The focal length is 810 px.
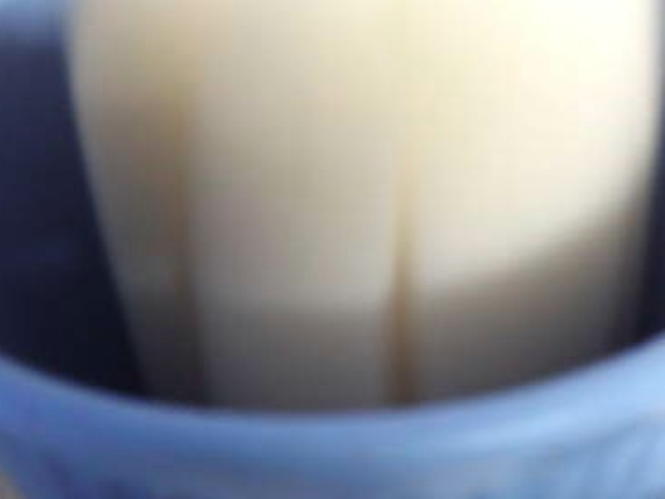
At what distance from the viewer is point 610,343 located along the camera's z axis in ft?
0.340

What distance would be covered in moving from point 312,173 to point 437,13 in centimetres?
2.7

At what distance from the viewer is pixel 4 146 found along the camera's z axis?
0.306 ft

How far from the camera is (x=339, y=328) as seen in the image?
0.341 ft

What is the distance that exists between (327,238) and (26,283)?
0.121 ft

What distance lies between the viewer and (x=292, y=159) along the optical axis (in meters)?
0.108

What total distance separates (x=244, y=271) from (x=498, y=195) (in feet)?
0.113

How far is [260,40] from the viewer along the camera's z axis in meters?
0.109

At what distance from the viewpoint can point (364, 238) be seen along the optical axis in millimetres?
106

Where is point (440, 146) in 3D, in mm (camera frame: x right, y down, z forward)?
(14, -13, 107)

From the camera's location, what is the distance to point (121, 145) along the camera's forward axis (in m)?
0.105

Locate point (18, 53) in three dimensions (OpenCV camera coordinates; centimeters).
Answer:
(-3.5, -2.2, 9.4)

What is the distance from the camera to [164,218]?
0.108 metres

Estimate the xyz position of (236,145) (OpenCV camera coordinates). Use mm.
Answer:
(-12, -14, 108)

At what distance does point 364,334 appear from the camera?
10.4 centimetres

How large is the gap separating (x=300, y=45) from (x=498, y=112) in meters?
0.027

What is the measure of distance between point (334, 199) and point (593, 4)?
39 millimetres

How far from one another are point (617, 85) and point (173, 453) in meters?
0.072
